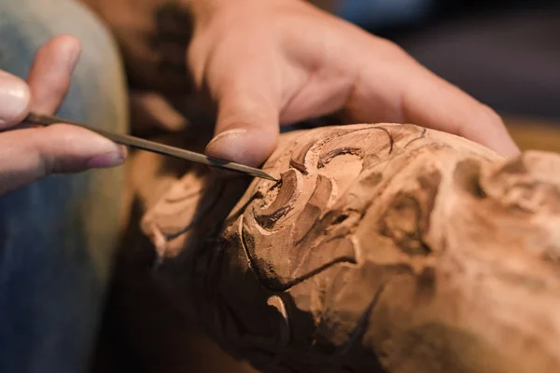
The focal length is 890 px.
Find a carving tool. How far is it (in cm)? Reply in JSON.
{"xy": [154, 146], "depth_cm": 29.3}
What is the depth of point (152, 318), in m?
0.40
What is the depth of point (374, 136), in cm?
27.2
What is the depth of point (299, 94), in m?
0.35
